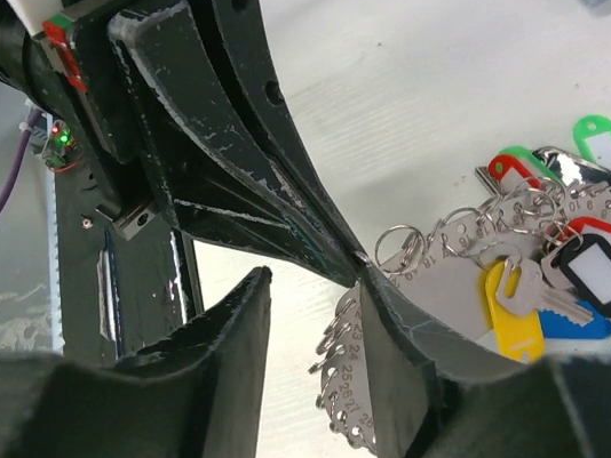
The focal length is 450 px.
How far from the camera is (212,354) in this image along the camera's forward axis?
0.078 m

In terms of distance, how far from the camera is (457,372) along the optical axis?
6.3 cm

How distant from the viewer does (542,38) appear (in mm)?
259

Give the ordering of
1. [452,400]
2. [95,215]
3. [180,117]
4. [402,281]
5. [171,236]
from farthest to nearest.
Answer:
[95,215] > [171,236] > [402,281] > [180,117] > [452,400]

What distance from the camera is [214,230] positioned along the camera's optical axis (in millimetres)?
191

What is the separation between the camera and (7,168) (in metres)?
0.442

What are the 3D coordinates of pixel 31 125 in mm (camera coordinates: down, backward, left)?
(-101, -437, 265)

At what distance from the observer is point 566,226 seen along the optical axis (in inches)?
7.33

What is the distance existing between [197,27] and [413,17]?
0.211m

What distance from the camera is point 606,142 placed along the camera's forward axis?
231mm

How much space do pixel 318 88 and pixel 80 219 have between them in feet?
0.739

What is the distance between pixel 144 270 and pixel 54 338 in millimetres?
98

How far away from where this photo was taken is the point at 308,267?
183mm

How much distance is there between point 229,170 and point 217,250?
17.9 cm

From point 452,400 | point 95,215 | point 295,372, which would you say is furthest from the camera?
point 95,215

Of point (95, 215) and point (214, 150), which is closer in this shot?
point (214, 150)

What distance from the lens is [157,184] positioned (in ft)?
0.553

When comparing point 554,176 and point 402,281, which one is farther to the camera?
point 554,176

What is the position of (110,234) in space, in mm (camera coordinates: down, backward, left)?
(5, -361, 156)

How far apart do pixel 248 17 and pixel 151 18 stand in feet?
0.117

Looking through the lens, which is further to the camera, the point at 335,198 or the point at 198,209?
the point at 335,198

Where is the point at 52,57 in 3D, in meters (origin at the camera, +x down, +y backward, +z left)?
(-0.046, -0.121, 0.068)

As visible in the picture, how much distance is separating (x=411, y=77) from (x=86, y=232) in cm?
28.1
